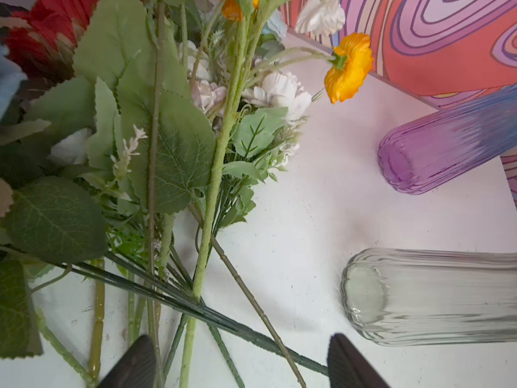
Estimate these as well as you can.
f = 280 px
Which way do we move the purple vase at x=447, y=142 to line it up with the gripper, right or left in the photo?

Left.

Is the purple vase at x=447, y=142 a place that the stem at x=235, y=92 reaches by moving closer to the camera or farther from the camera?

Farther.

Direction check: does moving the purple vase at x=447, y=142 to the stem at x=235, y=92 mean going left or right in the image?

Left.

